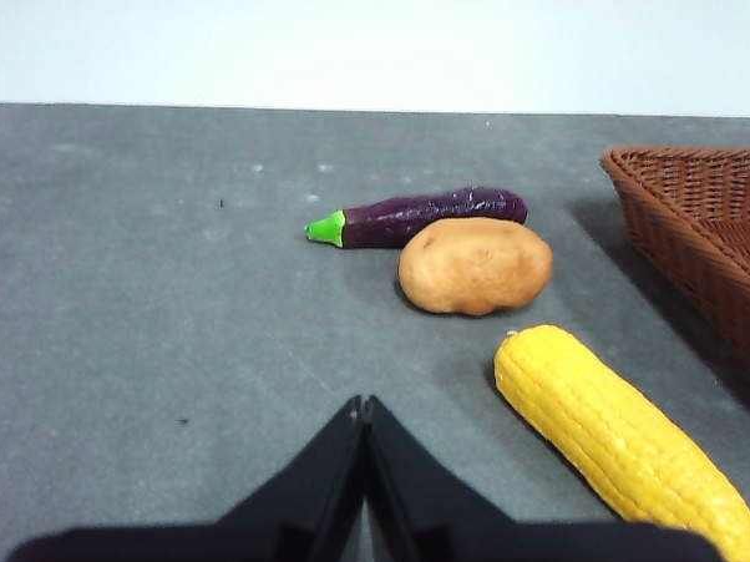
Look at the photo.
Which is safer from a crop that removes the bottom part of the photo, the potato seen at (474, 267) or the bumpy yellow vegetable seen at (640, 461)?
The potato.
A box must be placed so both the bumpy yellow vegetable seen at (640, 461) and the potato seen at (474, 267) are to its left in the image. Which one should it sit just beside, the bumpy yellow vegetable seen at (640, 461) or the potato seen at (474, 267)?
The bumpy yellow vegetable.
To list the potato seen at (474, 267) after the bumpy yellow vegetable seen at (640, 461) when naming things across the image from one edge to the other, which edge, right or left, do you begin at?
Right.
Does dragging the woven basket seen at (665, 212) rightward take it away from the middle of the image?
Yes.
